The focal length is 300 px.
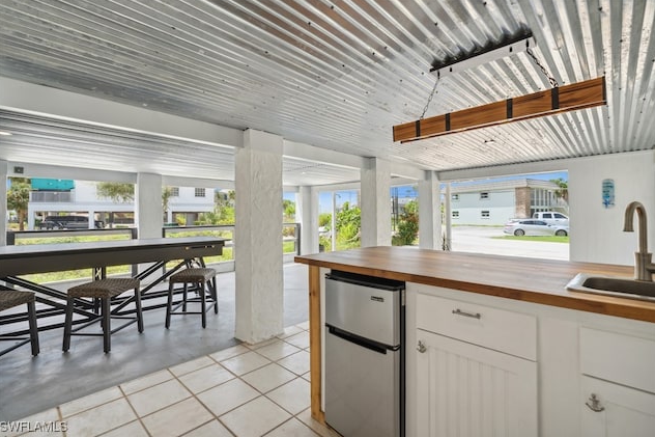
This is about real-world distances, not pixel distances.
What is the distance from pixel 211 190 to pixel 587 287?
777 centimetres

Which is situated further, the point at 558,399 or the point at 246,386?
the point at 246,386

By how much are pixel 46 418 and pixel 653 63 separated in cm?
472

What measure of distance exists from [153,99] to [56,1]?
45.4 inches

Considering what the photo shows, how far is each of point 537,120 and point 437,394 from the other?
326 cm

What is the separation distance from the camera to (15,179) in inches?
209

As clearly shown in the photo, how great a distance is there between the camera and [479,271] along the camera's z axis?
1553mm

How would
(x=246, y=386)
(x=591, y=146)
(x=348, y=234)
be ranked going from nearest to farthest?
(x=246, y=386), (x=591, y=146), (x=348, y=234)

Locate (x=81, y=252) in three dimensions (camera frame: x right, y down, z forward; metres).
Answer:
(-2.42, 0.34, 2.96)

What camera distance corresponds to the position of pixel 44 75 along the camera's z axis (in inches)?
82.3

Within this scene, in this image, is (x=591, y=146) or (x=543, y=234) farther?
(x=543, y=234)

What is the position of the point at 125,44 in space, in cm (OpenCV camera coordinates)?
(-117, -101, 175)

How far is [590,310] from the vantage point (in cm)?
100

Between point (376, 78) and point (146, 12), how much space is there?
1481 mm

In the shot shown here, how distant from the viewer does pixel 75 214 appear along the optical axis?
19.2ft

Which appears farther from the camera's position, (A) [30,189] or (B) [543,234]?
(B) [543,234]

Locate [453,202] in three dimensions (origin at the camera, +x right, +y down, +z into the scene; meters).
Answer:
(3.04, -0.37, 7.26)

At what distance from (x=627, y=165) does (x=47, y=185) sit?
9.85 meters

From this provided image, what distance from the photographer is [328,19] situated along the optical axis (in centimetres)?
156

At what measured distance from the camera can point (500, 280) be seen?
4.33 ft

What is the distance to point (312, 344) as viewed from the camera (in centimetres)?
202

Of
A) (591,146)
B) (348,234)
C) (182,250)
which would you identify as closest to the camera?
(182,250)

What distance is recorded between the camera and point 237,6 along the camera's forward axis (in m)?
1.45
